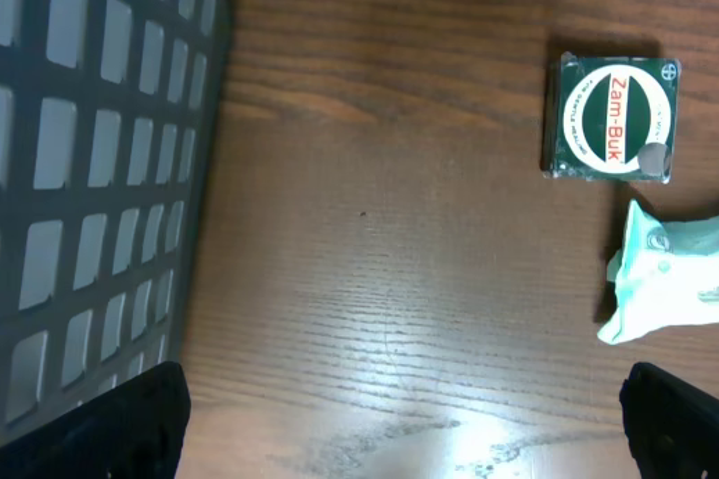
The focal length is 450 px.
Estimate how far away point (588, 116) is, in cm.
23.3
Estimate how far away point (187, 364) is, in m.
0.29
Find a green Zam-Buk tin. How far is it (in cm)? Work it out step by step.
Pixel: (611, 103)
Edges: (547, 114), (675, 121)
Apparent size = sqrt((675 - 547)**2 + (121 - 114)**2) = 128 px
Actual size ~ 6.5 cm
Depth = focal length * actual size / apparent size = 450 * 6.5 / 128 = 22.9 cm
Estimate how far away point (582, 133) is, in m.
0.23
